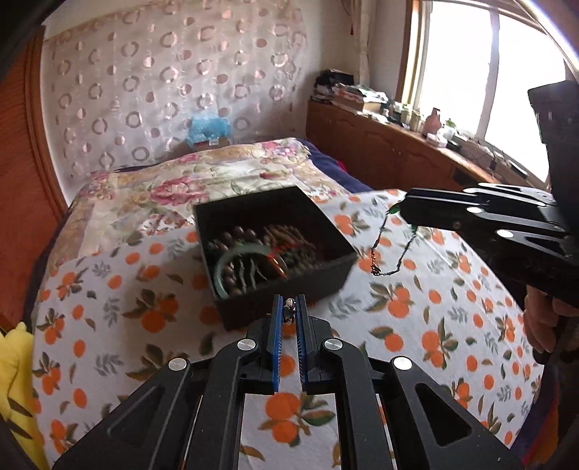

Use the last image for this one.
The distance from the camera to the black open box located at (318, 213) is 23.5 cm.
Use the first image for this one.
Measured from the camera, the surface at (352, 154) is 163.8 cm away.
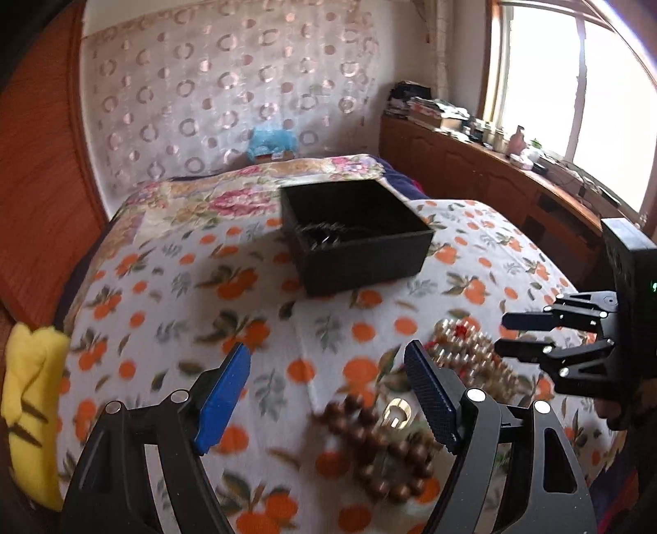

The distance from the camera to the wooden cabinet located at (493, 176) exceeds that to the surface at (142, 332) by 93.2 cm.
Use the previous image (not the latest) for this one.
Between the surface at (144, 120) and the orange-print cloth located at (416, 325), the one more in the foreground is the orange-print cloth located at (416, 325).
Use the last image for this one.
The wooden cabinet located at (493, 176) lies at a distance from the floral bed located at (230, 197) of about 139.0 cm.
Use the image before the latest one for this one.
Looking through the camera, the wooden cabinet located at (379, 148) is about 137.6 cm away.
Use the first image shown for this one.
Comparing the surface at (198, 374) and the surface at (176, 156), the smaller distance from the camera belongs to the surface at (198, 374).
